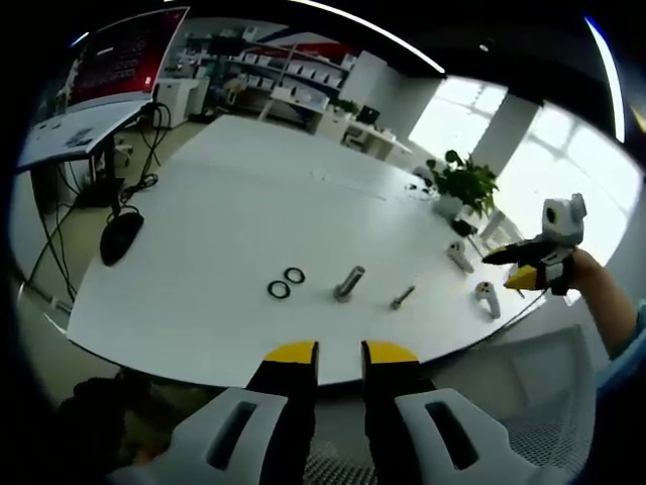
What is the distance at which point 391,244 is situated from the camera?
1.795 feet

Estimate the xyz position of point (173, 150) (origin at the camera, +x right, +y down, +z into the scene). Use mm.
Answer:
(-2005, -1175, 1844)

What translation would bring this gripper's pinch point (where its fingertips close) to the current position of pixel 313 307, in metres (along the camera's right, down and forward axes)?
(-0.033, 0.042, 0.188)

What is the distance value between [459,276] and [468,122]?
11.458ft

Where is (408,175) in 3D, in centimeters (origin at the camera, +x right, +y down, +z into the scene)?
(49.6, -49.1, 137.2)

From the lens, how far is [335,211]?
0.551 meters

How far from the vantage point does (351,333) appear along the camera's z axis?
0.304 meters

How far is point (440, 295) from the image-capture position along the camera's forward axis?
1.543ft

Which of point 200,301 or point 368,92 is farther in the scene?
point 368,92

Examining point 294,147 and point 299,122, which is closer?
point 294,147

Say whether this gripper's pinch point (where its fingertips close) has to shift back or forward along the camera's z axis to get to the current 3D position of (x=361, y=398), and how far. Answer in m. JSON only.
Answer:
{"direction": "forward", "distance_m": 0.106}

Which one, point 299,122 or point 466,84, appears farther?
point 299,122

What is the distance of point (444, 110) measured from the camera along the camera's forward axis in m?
3.133

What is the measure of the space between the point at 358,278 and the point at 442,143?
12.769ft

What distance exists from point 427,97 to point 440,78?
0.637m

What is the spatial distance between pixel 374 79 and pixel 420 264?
5.676 m

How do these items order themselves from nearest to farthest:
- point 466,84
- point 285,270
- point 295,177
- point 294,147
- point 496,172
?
point 285,270 < point 295,177 < point 294,147 < point 496,172 < point 466,84

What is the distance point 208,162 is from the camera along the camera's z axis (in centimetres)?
48.3

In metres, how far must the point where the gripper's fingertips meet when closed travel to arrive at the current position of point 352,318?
0.214

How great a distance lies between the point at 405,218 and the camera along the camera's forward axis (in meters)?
0.727

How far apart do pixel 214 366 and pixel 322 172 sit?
67.1cm

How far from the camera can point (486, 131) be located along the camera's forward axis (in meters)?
2.252

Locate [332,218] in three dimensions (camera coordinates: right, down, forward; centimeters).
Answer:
(-1.0, -6.7, 51.9)

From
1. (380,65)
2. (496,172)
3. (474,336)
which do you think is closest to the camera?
(474,336)

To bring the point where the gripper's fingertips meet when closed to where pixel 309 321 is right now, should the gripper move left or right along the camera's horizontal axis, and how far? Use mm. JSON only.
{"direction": "left", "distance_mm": 37}

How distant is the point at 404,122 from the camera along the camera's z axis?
4.202 meters

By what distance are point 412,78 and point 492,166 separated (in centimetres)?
380.0
